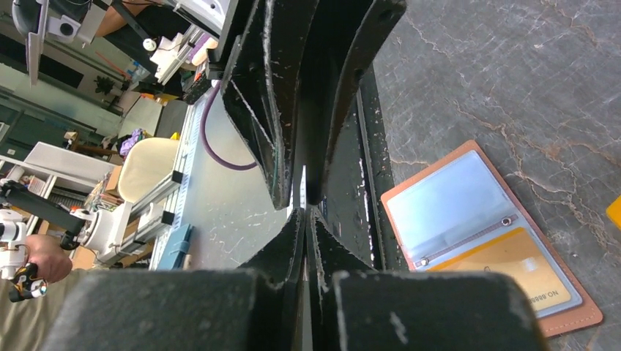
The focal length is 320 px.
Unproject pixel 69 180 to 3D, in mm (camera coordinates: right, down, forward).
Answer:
(-2580, 45, 3371)

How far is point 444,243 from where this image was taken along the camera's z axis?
26.7 cm

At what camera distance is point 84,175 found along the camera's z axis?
11.314 ft

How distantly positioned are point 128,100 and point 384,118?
611.0 centimetres

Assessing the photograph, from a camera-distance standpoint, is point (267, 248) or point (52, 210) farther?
point (52, 210)

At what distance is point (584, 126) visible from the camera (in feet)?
0.76

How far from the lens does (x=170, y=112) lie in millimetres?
4365

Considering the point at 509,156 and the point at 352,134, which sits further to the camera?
the point at 352,134

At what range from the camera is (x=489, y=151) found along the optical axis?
276 mm

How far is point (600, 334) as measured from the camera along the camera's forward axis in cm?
18.9

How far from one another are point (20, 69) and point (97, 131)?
1.21 m

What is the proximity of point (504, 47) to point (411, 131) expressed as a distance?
0.379ft

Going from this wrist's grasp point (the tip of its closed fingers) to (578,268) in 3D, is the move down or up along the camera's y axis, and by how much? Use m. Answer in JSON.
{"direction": "down", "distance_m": 0.044}

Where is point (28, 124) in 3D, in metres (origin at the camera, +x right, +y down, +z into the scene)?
(-3.928, -0.732, 4.392)

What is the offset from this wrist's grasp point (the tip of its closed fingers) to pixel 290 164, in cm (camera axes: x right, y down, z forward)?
(-0.8, -2.3, 0.4)

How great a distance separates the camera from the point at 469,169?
0.27 meters

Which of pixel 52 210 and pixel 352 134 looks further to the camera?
pixel 52 210

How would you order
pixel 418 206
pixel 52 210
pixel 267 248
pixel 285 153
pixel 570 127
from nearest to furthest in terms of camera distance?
pixel 267 248 → pixel 285 153 → pixel 570 127 → pixel 418 206 → pixel 52 210

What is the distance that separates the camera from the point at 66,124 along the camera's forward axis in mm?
4704

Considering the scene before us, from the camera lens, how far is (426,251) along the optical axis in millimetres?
274

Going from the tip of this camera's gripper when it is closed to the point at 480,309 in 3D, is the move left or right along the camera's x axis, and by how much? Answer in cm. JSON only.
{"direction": "right", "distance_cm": 1.8}

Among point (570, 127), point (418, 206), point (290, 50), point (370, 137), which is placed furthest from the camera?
point (370, 137)

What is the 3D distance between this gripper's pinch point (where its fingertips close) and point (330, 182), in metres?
0.25

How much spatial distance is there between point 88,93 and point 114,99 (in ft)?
1.21

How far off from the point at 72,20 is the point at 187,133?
1.129 ft

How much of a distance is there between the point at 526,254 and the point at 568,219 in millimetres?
38

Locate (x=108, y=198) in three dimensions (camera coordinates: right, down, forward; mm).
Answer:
(-1802, 196, 2826)
